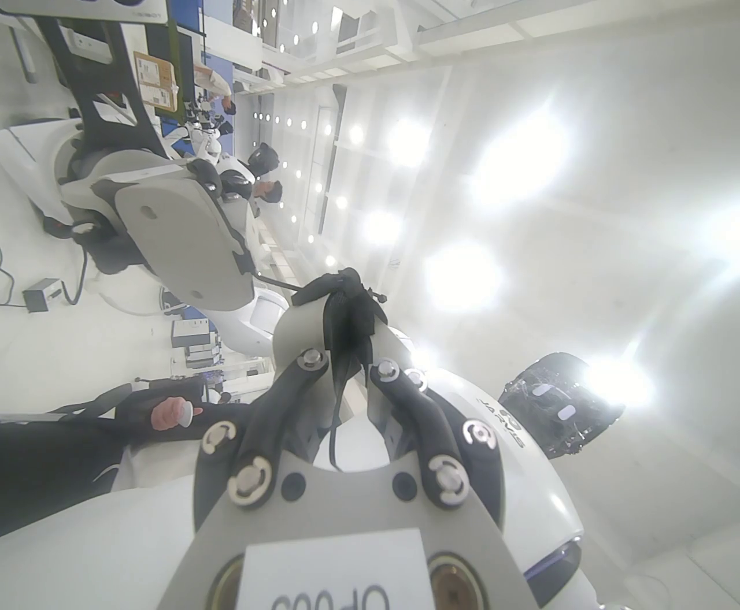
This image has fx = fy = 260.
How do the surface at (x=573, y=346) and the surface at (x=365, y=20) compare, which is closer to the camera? the surface at (x=573, y=346)
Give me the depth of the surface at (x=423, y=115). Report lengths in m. roughly 4.27 m
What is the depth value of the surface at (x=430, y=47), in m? roughly 3.96 m
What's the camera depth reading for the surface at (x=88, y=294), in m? roughly 2.08 m
